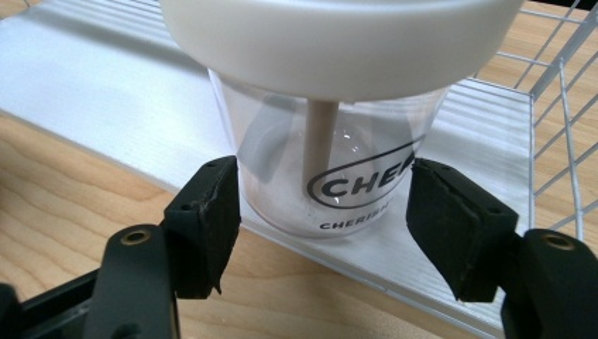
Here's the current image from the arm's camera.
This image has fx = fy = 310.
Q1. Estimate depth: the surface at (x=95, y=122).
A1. About 175 mm

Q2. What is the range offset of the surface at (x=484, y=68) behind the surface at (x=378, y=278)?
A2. About 108 mm

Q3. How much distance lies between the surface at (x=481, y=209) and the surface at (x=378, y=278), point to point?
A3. About 65 mm

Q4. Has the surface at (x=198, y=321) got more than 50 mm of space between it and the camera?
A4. Yes

